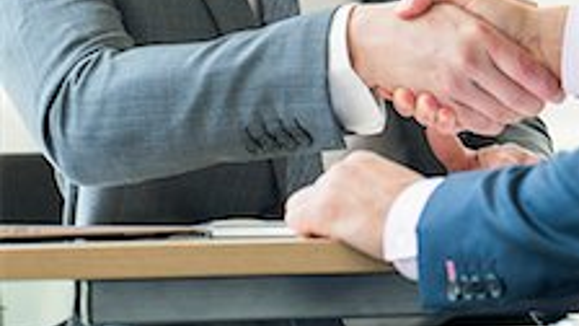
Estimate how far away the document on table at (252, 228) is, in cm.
323.3
